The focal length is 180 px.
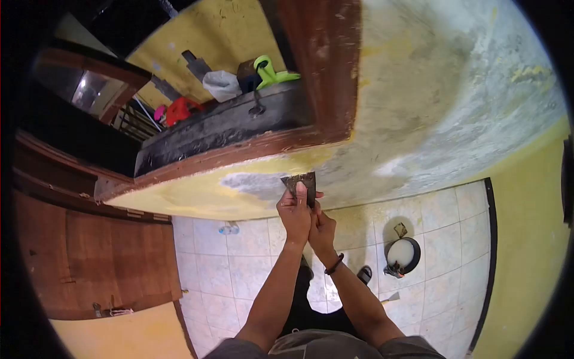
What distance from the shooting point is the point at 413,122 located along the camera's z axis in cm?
18.9

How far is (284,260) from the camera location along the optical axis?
358 millimetres

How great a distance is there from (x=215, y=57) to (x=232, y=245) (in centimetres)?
160.7

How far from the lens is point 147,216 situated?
1247 millimetres

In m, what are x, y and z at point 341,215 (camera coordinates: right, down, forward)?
(0.336, 0.251, 1.268)

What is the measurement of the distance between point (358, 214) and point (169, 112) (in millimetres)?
1893

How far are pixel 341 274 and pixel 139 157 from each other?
1.687 feet

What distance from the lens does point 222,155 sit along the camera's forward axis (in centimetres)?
24.6

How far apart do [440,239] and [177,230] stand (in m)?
2.339

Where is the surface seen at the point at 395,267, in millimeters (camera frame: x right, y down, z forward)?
(605, 522, 897)

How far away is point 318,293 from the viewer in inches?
45.96

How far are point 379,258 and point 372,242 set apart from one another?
0.129 m

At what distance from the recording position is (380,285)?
1057 millimetres

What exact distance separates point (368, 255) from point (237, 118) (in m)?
1.247

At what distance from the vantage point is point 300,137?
0.743ft

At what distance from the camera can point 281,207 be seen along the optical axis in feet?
1.248

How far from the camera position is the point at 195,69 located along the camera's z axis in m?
1.265

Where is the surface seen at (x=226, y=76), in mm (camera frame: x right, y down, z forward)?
(-601, -917, 1348)
